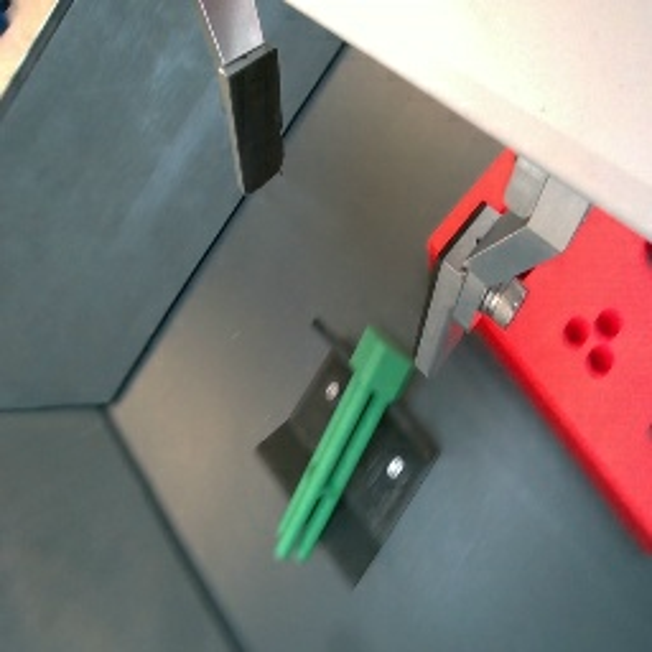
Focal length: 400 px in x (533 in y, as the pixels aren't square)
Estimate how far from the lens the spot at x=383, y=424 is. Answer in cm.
roughly 35.2 centimeters

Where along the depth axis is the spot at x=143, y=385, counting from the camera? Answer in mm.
roughly 447 millimeters

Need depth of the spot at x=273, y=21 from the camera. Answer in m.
roughly 0.410 meters

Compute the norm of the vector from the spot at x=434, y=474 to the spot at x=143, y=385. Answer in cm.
roughly 31.8 centimeters

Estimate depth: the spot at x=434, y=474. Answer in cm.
roughly 33.9 centimeters

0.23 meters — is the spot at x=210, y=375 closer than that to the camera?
no

